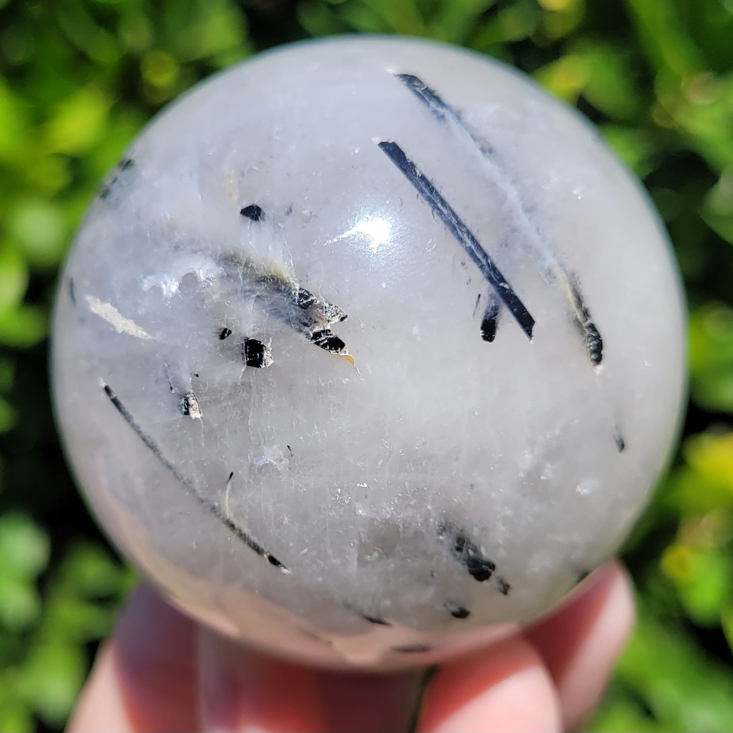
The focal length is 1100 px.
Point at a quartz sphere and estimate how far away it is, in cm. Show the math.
Position in the image: (370, 349)
Edge pixels: (83, 490), (651, 213)
Size in pixels = √((651 - 83)² + (490 - 213)²) = 632 px
True size ≈ 6.3 cm
Depth = focal length × true size / size in pixels = 1100 × 6.3 / 632 = 11.0 cm
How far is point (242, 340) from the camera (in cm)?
10.7
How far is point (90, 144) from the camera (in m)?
0.143
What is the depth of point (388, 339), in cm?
10.5
